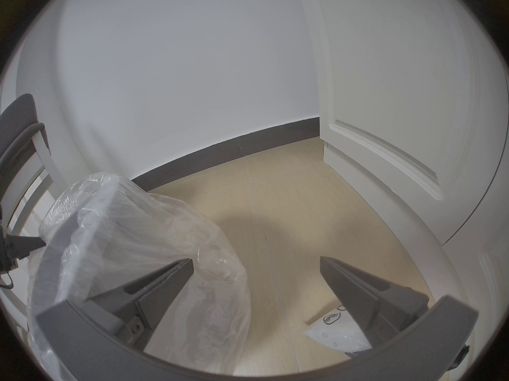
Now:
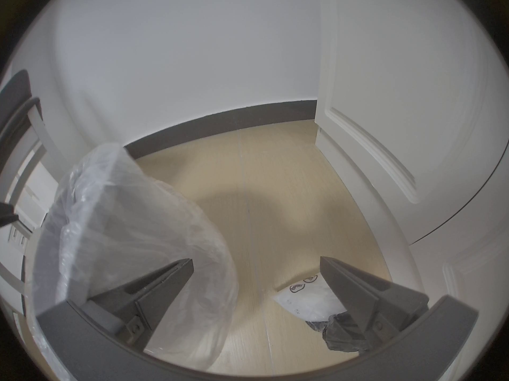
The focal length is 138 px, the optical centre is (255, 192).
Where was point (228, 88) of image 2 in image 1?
[231, 116]
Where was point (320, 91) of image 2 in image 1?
[321, 106]
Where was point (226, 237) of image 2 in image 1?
[244, 269]
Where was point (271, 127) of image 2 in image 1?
[277, 150]
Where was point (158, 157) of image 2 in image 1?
[167, 189]
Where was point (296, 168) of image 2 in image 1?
[309, 187]
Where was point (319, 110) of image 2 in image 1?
[323, 125]
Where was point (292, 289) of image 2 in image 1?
[326, 320]
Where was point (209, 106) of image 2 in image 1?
[214, 136]
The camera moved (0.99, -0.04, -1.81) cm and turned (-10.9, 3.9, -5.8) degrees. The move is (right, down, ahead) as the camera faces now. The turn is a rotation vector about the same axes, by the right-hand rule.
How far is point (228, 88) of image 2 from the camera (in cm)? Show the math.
In image 1: (231, 116)
Lens distortion: too large to triangulate
Depth by eye ≈ 44.0 cm
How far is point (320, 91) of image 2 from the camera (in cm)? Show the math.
In image 1: (321, 106)
Lens distortion: too large to triangulate
Depth by eye ≈ 29.8 cm
